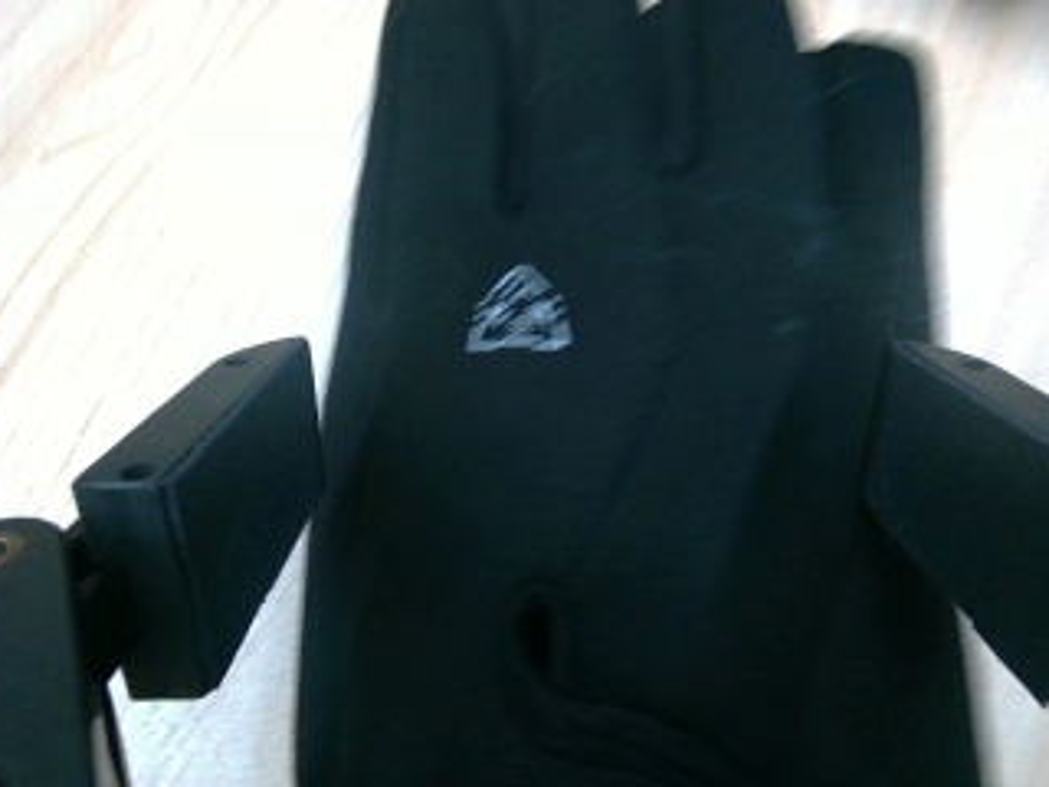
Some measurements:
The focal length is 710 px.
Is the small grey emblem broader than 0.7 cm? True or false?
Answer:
True
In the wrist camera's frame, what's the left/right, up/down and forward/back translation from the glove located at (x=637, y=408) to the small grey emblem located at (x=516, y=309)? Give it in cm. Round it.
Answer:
Left: 2 cm, up: 2 cm and forward: 1 cm
